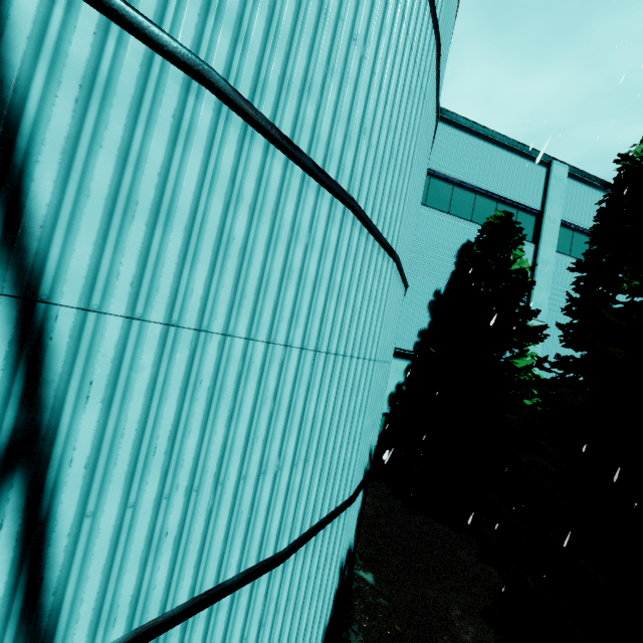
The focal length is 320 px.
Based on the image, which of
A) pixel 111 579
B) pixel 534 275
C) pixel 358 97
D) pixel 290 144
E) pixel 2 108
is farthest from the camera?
pixel 534 275

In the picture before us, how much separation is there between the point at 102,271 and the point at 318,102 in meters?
1.98

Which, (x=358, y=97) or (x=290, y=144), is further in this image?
(x=358, y=97)

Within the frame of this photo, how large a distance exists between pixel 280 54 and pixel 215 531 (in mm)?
3181

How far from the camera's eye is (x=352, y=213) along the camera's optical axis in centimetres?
295

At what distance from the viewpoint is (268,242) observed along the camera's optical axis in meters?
2.21

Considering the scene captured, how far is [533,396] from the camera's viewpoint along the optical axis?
873 cm

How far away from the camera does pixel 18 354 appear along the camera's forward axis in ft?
4.38

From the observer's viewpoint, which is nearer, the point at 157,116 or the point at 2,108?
the point at 2,108

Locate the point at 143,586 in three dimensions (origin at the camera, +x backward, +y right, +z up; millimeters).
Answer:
(-1787, -991, -1472)

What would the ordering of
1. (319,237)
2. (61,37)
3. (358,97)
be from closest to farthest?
1. (61,37)
2. (319,237)
3. (358,97)

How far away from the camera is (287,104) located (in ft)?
7.25

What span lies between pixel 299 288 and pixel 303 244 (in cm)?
34

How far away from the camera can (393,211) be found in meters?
3.87

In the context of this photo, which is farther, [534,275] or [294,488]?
[534,275]

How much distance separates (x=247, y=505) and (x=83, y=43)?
108 inches

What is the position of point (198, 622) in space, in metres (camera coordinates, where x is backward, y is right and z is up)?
(-2.11, -0.81, -1.97)

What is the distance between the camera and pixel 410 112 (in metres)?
3.90

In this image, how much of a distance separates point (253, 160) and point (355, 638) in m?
7.09

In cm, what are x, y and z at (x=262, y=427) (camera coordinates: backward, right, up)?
(-236, -43, -78)

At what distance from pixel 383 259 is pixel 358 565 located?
6.97m

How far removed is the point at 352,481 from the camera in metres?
3.93

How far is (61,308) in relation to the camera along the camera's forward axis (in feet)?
4.65
